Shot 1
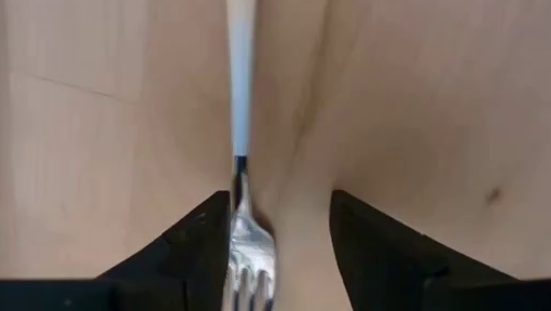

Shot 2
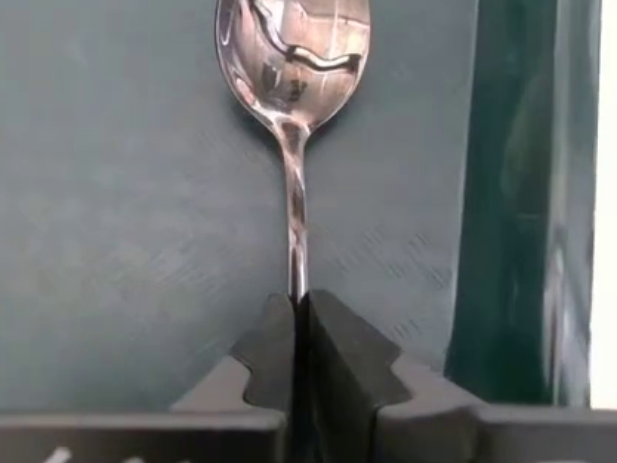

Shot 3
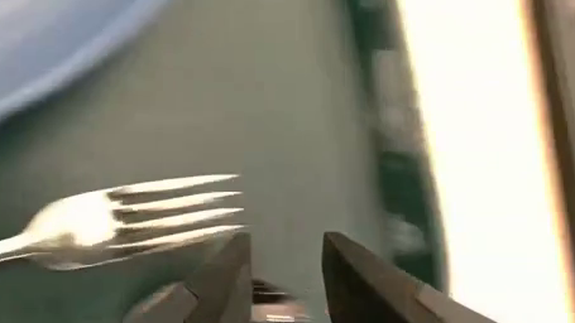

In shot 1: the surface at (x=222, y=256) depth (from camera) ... 8.8cm
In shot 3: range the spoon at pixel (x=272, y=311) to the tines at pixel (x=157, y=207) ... 4.9cm
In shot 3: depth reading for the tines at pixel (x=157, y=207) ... 12.7cm
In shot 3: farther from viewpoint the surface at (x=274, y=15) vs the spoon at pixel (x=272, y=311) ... The surface at (x=274, y=15)
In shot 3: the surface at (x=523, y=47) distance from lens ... 27.4cm
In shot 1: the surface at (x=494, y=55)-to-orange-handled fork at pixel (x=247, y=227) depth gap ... 2.5cm
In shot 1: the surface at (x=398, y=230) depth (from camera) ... 8.1cm
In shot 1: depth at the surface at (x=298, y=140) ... 10.5cm
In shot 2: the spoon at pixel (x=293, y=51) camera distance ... 11.6cm
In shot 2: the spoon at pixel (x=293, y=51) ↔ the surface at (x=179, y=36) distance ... 4.1cm
